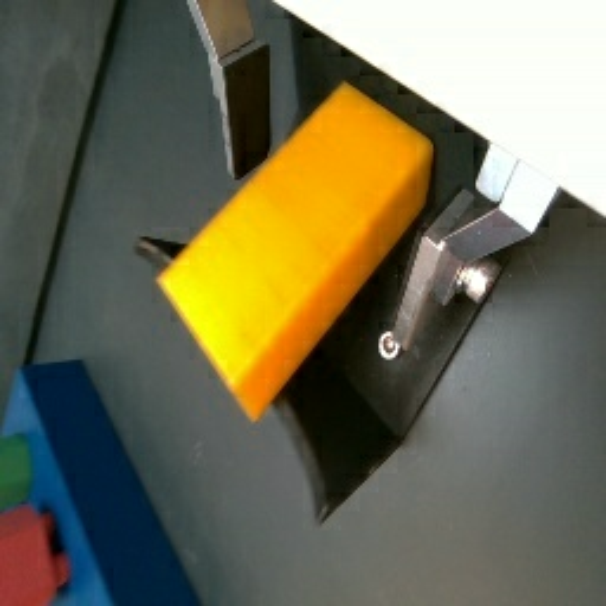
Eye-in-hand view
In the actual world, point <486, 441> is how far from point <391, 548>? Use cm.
6
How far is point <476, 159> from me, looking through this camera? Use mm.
133
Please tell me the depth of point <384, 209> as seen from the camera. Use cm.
14
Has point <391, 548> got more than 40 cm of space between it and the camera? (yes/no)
no
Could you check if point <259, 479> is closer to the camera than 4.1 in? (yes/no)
no
